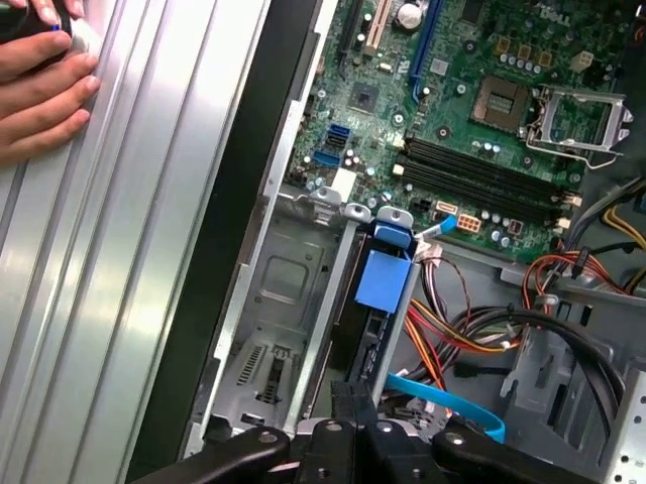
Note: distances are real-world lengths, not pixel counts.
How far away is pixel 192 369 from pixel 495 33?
1.133 ft

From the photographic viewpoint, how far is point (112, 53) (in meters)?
0.336

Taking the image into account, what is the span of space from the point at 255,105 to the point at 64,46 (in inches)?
9.51

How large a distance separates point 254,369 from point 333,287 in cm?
11.1

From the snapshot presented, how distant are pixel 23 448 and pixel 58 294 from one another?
0.456 ft

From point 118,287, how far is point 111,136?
13.1 centimetres

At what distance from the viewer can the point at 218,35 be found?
33.9 centimetres

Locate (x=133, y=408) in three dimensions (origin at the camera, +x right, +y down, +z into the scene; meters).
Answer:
(-0.168, 0.143, 0.351)

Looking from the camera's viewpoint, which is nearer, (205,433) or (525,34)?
(205,433)

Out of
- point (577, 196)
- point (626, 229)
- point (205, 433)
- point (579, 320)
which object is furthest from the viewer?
point (579, 320)

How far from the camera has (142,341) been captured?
34.8 centimetres

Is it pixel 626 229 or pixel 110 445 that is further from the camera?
pixel 110 445

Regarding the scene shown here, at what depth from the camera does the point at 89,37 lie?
33.3 centimetres

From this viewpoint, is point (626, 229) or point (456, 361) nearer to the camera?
point (626, 229)

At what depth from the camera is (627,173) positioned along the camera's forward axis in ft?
1.078

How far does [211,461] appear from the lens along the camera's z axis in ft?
0.305

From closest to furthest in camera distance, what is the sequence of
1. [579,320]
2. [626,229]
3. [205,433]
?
[205,433]
[626,229]
[579,320]

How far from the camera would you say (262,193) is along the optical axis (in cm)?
17.9

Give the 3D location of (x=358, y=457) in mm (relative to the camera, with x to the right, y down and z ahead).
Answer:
(10, 62, 117)

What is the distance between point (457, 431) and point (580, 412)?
27.7 cm

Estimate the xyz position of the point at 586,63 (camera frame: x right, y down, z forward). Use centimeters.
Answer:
(21.6, -15.1, 32.3)

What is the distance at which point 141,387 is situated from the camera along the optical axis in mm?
351

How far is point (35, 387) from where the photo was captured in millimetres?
346
